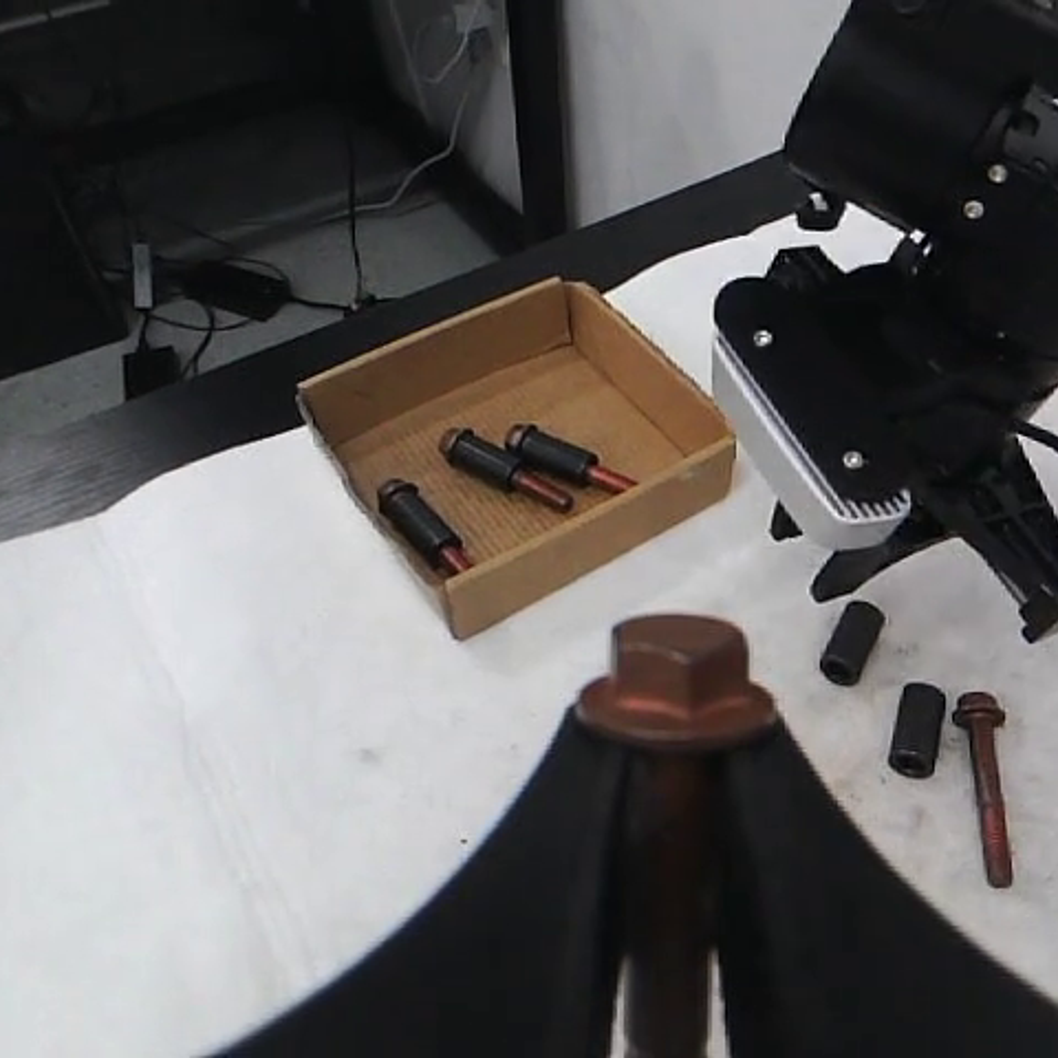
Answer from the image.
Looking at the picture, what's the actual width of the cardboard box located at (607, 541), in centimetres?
About 16.3 cm across.
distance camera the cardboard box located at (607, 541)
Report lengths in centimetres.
It's roughly 48.3 cm from the lens.
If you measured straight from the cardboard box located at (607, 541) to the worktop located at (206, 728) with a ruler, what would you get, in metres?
Best guess: 0.181 m.
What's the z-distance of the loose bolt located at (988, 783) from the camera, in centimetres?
Looks like 41.1 cm.
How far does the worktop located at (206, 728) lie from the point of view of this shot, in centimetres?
It's roughly 44.1 cm from the lens.
